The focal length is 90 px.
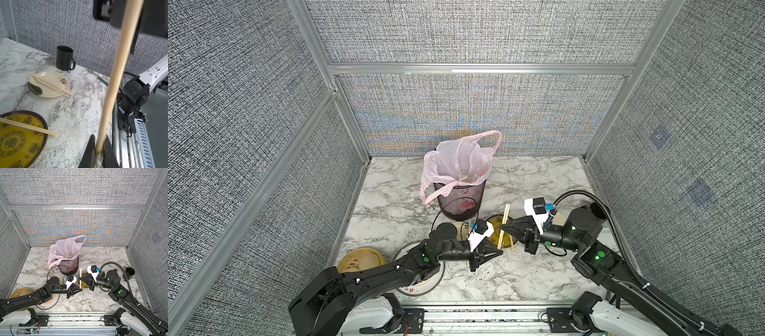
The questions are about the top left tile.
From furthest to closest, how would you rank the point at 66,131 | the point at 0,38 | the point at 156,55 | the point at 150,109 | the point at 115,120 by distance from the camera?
1. the point at 0,38
2. the point at 156,55
3. the point at 150,109
4. the point at 115,120
5. the point at 66,131

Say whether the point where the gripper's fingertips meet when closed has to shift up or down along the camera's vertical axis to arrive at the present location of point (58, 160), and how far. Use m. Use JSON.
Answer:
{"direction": "down", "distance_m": 0.118}

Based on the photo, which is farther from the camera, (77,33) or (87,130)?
(77,33)

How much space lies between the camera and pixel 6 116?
274 mm

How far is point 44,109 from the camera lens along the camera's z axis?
324 mm

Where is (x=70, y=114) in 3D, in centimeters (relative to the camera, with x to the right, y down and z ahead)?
(-4.4, 9.7, 33.2)

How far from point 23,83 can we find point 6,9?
48.7cm

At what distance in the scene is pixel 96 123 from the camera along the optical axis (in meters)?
0.323

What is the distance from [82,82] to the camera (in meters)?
0.478

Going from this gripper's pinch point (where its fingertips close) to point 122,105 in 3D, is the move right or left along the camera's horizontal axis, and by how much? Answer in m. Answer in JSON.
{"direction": "right", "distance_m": 0.143}

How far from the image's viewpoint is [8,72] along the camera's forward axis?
1.361 feet

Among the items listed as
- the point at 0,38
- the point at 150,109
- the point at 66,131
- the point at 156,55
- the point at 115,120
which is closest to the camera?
the point at 66,131

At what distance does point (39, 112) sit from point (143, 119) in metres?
0.404

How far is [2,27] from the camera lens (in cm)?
62.7

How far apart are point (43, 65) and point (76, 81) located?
184 mm

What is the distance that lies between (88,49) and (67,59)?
0.191m

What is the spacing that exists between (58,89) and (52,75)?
0.084 m

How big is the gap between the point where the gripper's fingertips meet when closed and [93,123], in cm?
24.1

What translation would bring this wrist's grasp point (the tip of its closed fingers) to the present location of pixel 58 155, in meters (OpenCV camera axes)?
(-0.074, 0.112, 0.147)

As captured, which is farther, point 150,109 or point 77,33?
point 77,33

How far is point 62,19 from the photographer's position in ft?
1.848

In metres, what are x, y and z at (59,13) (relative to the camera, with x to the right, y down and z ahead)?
(-0.131, -0.366, 0.550)

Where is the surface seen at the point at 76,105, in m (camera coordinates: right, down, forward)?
(-0.025, 0.078, 0.363)

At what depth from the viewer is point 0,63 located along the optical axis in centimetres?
44.1

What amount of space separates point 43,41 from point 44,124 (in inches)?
21.70

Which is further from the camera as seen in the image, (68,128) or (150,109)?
(150,109)

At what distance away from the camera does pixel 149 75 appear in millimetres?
296
